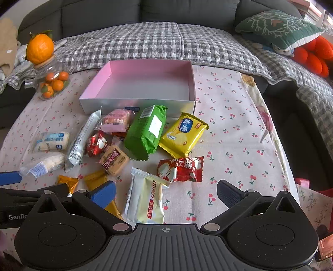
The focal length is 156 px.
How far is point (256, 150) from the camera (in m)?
0.269
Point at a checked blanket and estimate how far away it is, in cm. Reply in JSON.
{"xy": [145, 48], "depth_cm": 42.6}
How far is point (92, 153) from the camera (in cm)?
25.7
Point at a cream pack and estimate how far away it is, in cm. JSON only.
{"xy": [145, 200], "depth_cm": 20.1}
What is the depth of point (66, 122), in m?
0.319
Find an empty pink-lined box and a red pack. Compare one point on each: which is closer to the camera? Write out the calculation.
Empty pink-lined box: at (145, 83), depth ≈ 39.3 cm
Red pack: at (181, 170), depth ≈ 22.2 cm
Comparison: 22.2 < 39.3
Answer: red pack
